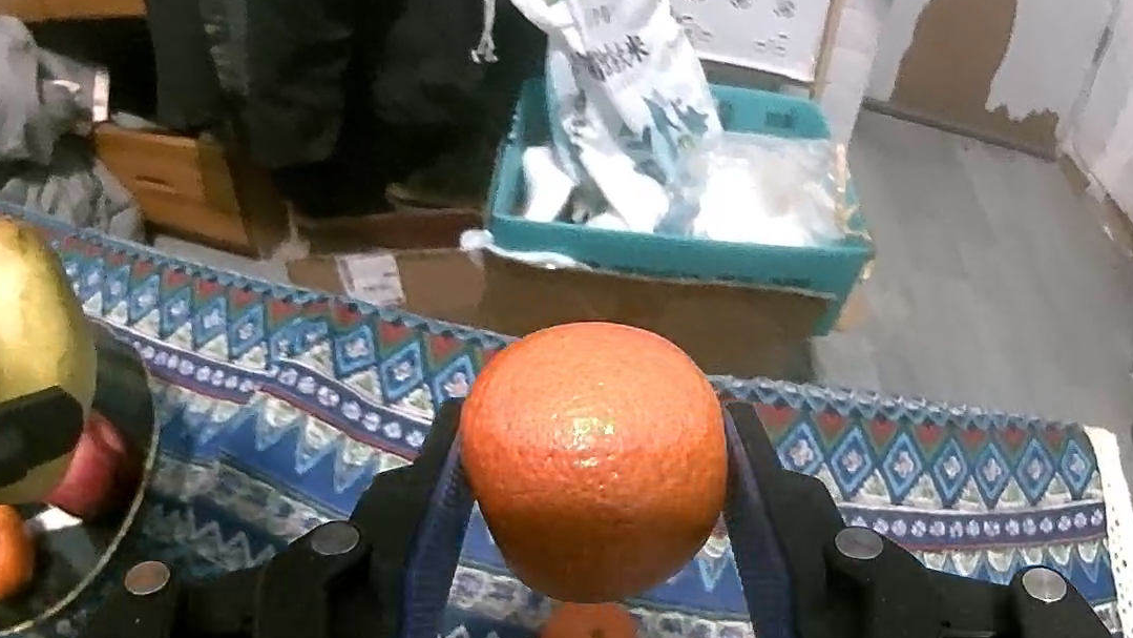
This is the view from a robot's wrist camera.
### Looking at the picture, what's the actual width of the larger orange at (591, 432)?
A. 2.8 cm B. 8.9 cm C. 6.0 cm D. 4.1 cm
D. 4.1 cm

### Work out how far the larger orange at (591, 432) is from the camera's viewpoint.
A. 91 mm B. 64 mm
A. 91 mm

